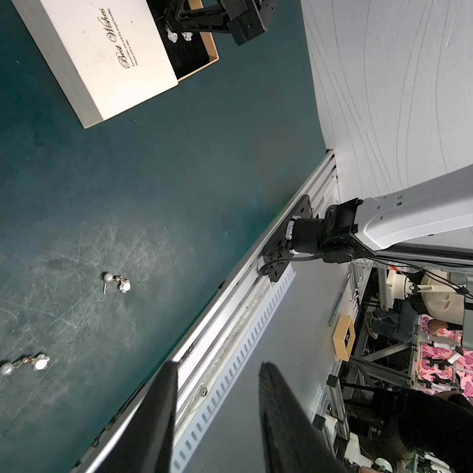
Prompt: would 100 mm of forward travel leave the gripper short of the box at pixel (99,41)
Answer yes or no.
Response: yes

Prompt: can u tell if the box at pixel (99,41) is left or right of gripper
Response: left

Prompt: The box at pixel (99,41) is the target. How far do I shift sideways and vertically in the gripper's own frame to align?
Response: left: 91 mm, up: 115 mm

